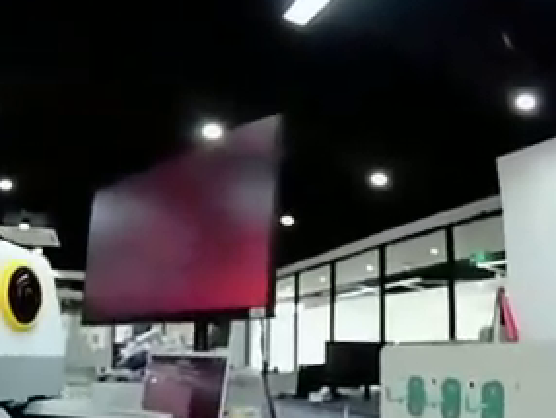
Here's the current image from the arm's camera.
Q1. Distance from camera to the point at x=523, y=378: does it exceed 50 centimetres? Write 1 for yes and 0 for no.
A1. 0

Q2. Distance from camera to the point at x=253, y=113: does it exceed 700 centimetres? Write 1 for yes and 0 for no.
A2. 0

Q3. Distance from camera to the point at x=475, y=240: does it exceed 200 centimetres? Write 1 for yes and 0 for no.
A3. 1

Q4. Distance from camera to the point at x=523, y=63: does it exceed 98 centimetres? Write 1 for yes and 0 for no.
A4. 1

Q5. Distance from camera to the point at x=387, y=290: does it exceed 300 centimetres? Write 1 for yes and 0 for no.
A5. 1

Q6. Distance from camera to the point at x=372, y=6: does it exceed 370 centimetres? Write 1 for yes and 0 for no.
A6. 0

